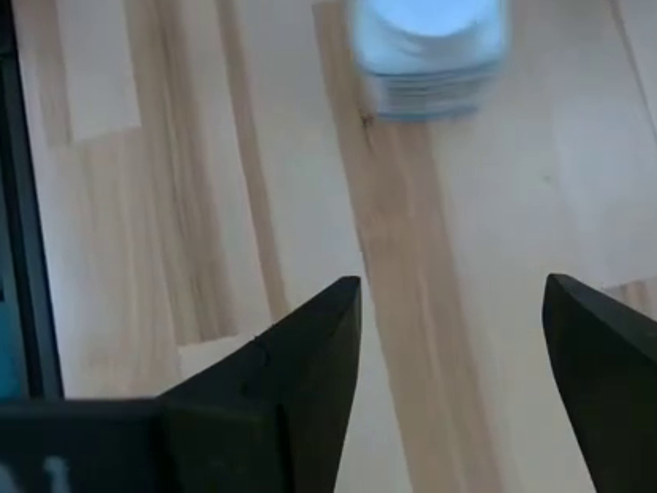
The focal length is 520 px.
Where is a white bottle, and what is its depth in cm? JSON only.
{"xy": [429, 42], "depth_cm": 14.4}
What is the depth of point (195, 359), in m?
0.219
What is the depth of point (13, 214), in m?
0.232
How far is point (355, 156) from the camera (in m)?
0.225
